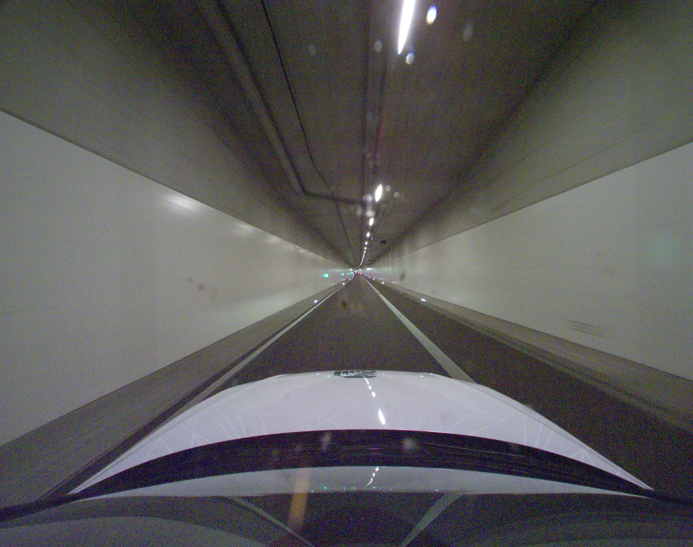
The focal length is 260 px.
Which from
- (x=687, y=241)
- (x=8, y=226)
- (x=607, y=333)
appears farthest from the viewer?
(x=607, y=333)

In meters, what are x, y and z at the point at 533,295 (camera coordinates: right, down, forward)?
(4.45, 0.57, 6.34)

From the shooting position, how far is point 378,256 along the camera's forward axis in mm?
54910

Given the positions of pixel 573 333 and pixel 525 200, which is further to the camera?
pixel 525 200

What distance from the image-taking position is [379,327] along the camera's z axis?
729cm

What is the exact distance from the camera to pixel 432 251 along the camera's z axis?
48.3 ft

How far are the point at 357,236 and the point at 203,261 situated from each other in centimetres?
1964

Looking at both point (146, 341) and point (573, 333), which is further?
point (573, 333)

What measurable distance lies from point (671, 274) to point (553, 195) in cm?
263

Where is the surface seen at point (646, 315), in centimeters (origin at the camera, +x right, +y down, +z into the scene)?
(439, 64, 386)

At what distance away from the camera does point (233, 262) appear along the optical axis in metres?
6.85

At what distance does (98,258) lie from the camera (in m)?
3.26

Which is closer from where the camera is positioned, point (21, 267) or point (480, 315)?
point (21, 267)

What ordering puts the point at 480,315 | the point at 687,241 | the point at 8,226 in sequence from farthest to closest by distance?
1. the point at 480,315
2. the point at 687,241
3. the point at 8,226

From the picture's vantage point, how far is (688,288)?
11.0 feet

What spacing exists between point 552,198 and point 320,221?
1297cm

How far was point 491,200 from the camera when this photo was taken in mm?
8156

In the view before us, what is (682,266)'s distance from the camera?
3426 millimetres

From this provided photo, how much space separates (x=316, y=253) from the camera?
20.5 metres

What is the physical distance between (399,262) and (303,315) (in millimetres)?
18550

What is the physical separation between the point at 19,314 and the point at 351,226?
17628 mm

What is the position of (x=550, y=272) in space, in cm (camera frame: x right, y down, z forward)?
(443, 1, 578)

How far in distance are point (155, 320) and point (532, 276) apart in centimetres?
791
